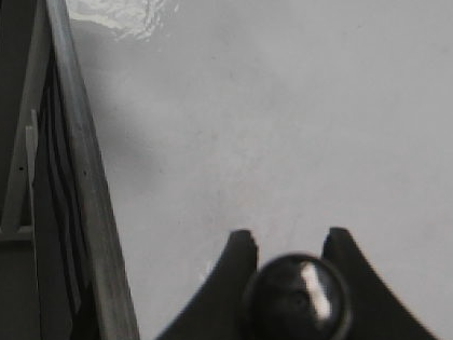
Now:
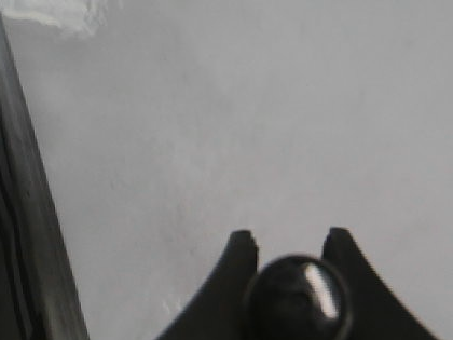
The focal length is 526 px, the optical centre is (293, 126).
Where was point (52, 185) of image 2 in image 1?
[106, 167]
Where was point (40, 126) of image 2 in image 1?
[98, 115]
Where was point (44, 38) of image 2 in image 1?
[106, 36]
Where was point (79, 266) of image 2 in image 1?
[127, 239]
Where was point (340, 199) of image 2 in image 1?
[366, 192]
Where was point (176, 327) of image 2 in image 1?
on the gripper
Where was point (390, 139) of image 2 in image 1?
[418, 139]
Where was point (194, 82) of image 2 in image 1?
[238, 80]
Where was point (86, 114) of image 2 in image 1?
[140, 106]
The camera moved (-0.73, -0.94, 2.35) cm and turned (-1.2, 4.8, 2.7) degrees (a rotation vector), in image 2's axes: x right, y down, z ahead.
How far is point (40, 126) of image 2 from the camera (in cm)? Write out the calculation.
Match in image 1: (98, 115)
Lens distortion: small
Without the rotation = (98, 115) rotated by (1.2, -4.8, -2.7) degrees = (45, 114)
Parallax in y = 114 − 126 = -12 px
Pixels from centre = 114 − 126 = -12 px
Depth = (focal length × move down − pixels from centre × move ahead) / parallax = (526 × (-0.94) − (-12) × 2.35) / (-12) = (-494.44 − (-28.2)) / (-12) = -466.24 / (-12) = 38.9 cm
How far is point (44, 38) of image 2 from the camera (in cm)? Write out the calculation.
Match in image 1: (106, 36)
Lens distortion: small
Without the rotation = (106, 36) rotated by (1.2, -4.8, -2.7) degrees = (49, 32)
Parallax in y = 32 − 38 = -6 px, too small to triangulate
Depth ≈ 46.2 cm
